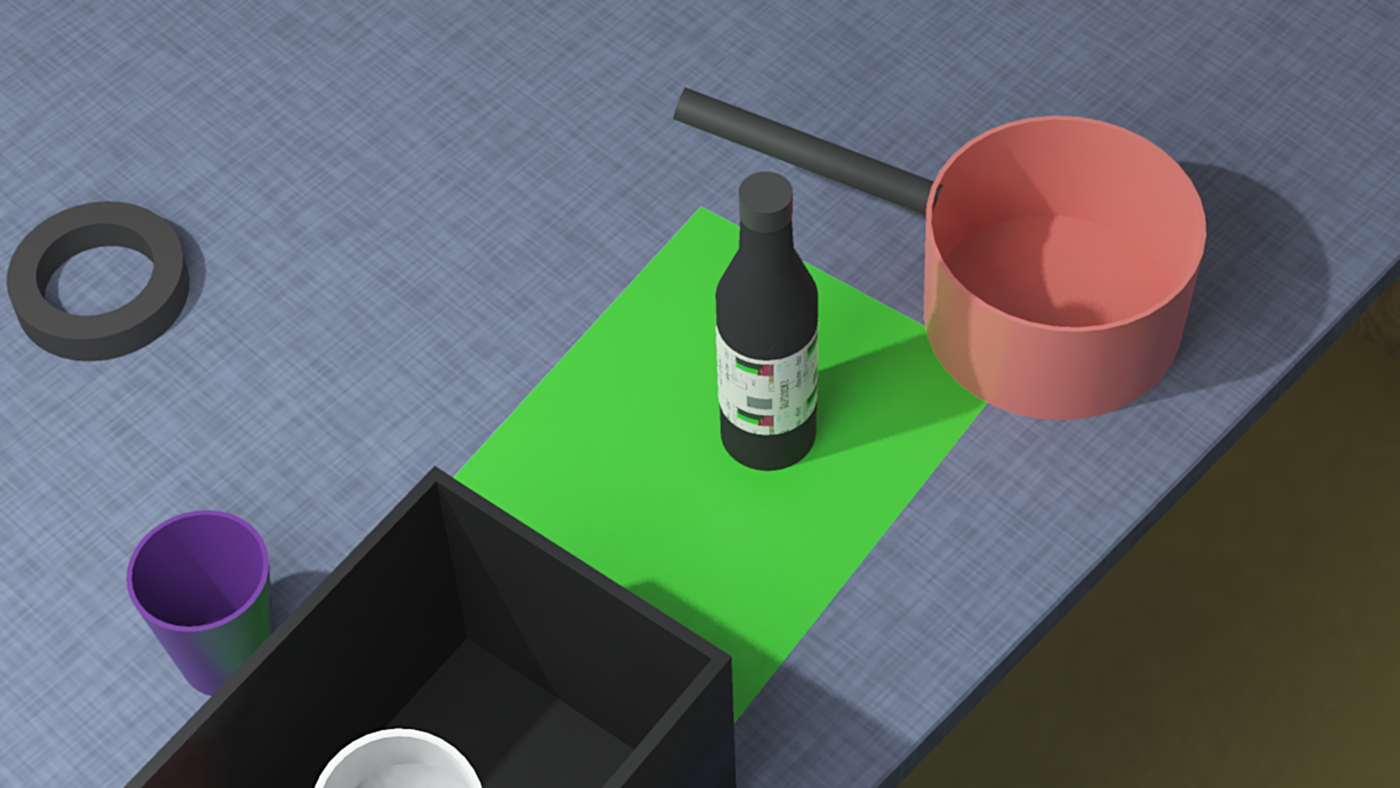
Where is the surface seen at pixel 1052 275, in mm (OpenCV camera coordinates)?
(228, -77, 1666)

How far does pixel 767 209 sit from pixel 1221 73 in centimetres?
49.6

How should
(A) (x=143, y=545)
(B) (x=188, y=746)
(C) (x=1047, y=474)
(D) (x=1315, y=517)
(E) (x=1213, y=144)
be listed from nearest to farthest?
(B) (x=188, y=746)
(A) (x=143, y=545)
(C) (x=1047, y=474)
(E) (x=1213, y=144)
(D) (x=1315, y=517)

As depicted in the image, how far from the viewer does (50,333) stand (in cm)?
163.7

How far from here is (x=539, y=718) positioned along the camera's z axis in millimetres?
1490

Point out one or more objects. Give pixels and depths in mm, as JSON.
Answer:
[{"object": "pot", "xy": [1030, 252], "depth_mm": 1678}, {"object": "cup", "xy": [201, 590], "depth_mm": 1513}]

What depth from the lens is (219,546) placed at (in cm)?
148.7

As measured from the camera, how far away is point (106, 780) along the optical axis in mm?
1478

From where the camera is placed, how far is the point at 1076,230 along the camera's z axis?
5.536 ft

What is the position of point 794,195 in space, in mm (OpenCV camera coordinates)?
(63, -132, 1717)

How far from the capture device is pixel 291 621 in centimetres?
133.8

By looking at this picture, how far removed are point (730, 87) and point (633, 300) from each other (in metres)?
0.20

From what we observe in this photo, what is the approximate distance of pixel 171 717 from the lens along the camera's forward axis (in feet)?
4.92

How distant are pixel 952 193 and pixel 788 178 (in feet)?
0.46

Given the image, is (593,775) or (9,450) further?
(9,450)

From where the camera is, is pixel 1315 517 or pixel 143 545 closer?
pixel 143 545

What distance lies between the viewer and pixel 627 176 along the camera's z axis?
1.73 metres

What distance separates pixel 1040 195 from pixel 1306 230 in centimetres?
17.7
